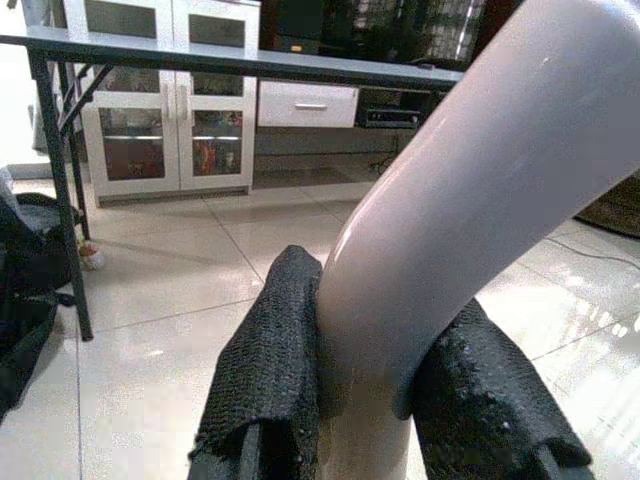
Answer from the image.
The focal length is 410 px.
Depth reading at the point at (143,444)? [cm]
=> 73.0
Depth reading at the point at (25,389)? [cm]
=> 80.4
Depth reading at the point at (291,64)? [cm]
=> 89.6
